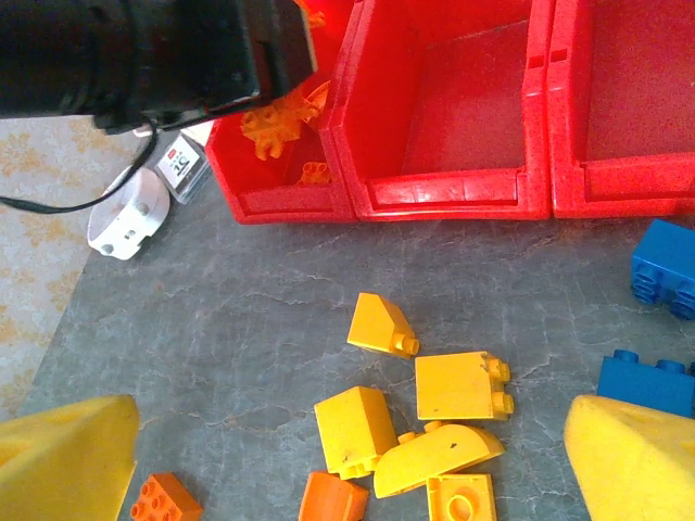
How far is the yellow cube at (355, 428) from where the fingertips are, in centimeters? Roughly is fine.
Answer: Around 15cm, I'd say.
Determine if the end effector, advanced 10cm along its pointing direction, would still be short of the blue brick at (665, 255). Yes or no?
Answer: No
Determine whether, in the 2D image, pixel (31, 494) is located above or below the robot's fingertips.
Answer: Pixel (31, 494) appears below the robot's fingertips in the 2D image.
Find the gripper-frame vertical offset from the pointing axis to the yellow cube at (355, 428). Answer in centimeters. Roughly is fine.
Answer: Go 11cm down.
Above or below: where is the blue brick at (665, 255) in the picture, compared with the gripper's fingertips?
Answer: The blue brick at (665, 255) appears above the gripper's fingertips in the picture.
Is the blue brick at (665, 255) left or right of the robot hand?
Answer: For the blue brick at (665, 255), it's right.
